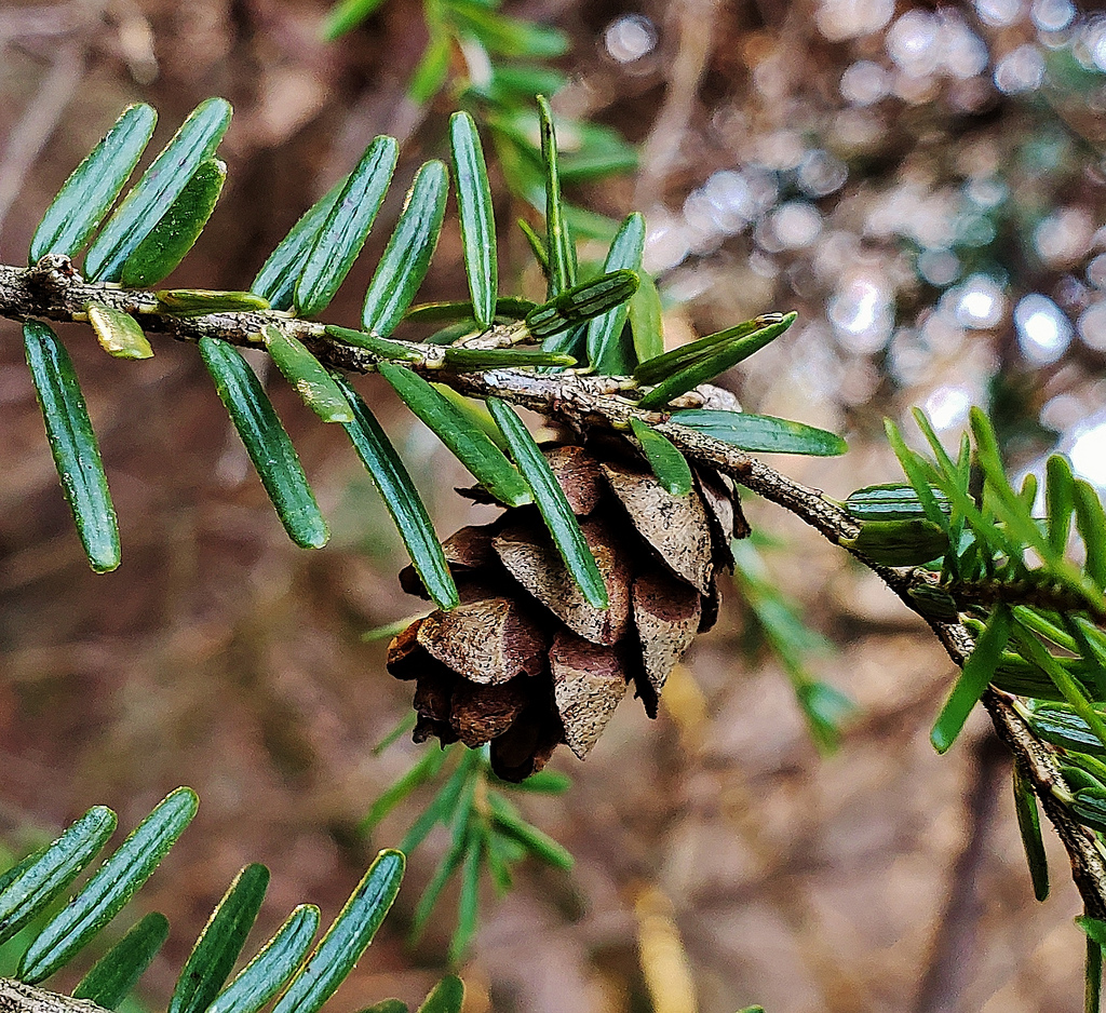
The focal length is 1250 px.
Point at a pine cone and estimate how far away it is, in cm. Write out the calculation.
Position in the image: (547, 619)
Edge pixels: (417, 739), (723, 476)
Size in pixels = sqrt((723 - 417)**2 + (739 - 476)**2) = 403 px
True size ~ 1.9 cm
Depth = focal length * true size / size in pixels = 1250 * 1.9 / 403 = 5.9 cm
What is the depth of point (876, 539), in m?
0.05
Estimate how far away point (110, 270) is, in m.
0.06
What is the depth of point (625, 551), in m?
0.06
